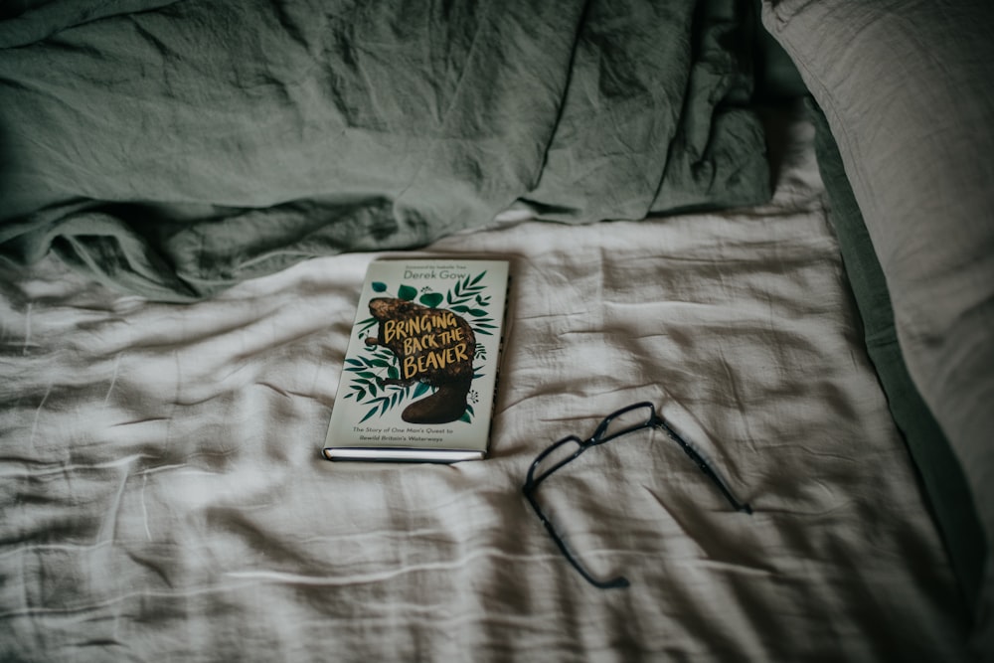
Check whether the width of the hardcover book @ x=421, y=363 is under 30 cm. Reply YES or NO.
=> YES
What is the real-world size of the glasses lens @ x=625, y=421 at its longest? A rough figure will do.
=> Approximately 5 cm
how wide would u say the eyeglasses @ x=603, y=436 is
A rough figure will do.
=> Approximately 14 cm
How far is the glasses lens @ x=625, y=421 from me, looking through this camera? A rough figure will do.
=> Approximately 70 cm
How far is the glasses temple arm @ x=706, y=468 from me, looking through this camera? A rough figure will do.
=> Approximately 67 cm
